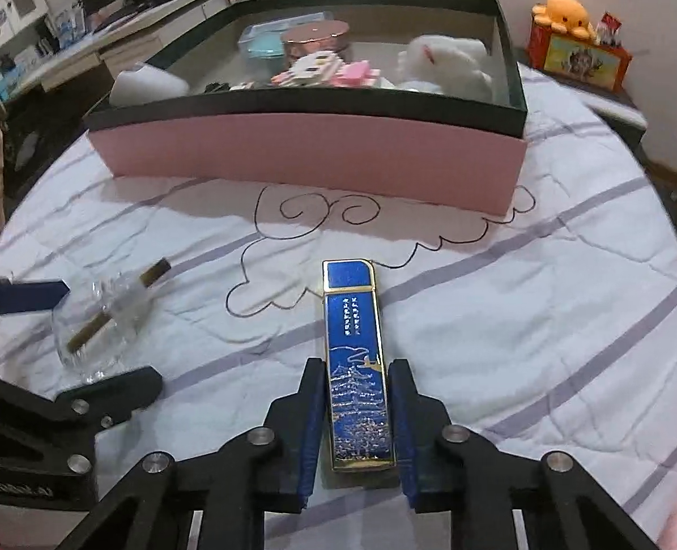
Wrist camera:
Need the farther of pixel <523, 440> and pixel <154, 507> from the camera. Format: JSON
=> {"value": "pixel <523, 440>"}
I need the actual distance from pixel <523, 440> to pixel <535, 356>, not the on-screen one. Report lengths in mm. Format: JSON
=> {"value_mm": 33}
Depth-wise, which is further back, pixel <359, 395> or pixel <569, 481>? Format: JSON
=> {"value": "pixel <359, 395>"}
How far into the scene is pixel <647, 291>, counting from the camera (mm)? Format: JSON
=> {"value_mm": 118}
